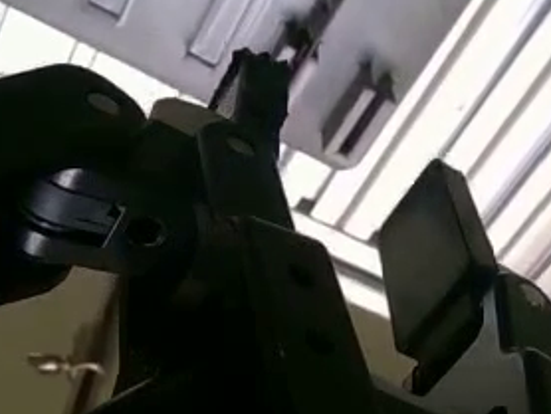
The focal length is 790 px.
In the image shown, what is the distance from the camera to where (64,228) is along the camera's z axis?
100 millimetres

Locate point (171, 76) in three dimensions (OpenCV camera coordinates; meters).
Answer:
(-0.043, -0.055, 0.328)

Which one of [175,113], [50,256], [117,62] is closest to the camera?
[50,256]

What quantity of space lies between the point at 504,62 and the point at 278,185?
24.5 cm

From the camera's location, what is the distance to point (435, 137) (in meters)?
0.348

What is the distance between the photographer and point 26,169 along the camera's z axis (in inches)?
3.59

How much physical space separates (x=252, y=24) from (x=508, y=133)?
0.408ft

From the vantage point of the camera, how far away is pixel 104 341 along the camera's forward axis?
21.82 inches

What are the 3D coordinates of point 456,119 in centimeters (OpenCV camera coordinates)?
(8.0, -3.9, 34.3)

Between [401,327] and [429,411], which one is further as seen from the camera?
[401,327]

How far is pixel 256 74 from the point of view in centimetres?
13.6

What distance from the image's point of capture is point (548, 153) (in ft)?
1.148

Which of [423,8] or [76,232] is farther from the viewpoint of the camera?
[423,8]

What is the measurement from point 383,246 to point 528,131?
216mm

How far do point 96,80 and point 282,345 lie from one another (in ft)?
0.173

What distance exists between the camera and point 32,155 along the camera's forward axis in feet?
0.303

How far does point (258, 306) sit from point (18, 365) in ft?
1.708

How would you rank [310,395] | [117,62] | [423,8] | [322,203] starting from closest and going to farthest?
[310,395] < [423,8] < [117,62] < [322,203]

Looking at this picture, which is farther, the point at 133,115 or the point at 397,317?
the point at 397,317

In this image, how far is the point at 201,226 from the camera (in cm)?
10.0

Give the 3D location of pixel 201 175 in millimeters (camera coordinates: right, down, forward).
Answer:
(-10, -4, 106)

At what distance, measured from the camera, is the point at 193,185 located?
10.7 cm
